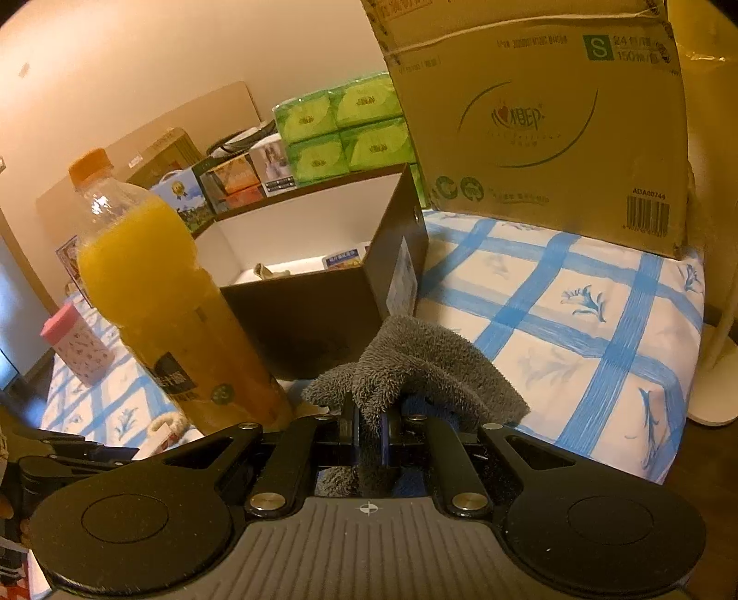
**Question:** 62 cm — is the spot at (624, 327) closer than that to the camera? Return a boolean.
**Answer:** True

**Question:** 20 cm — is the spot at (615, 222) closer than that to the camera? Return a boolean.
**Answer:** False

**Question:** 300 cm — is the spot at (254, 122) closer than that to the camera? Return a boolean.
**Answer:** True

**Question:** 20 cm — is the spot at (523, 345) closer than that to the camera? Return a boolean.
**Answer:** False

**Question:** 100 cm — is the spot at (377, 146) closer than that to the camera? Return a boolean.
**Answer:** True

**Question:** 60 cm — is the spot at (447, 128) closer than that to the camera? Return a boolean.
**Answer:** True

